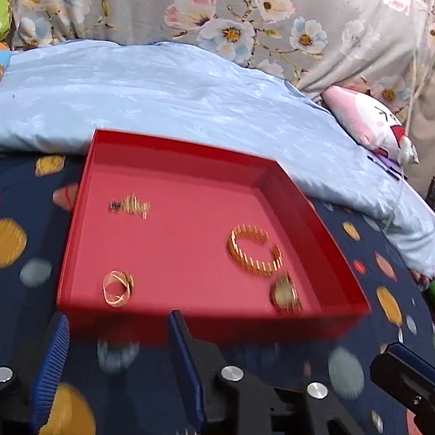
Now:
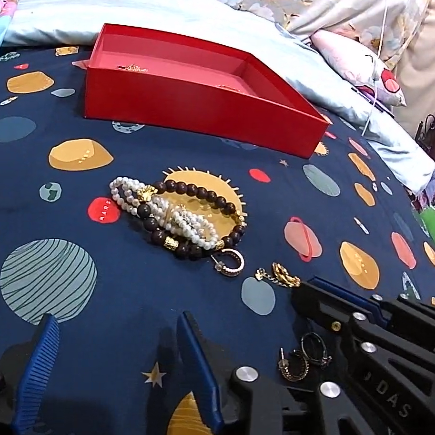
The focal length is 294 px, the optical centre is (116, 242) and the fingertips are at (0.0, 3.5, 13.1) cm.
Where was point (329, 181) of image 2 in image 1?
[354, 370]
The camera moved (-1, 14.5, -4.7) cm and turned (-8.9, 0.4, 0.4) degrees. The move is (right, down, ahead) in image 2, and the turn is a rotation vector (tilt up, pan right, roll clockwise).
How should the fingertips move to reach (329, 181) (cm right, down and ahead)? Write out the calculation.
In image 1: (354, 370)
Lens distortion: too large to triangulate
Depth by eye ≈ 24.3 cm
Right of the camera ≈ 22.3 cm
Down from the camera ≈ -6.4 cm
From the fingertips = (right, down, depth) − fingertips = (22.3, -6.4, 24.3) − (0.0, 3.5, 13.1) = (22.3, -9.9, 11.2) cm
Between the fingers? no
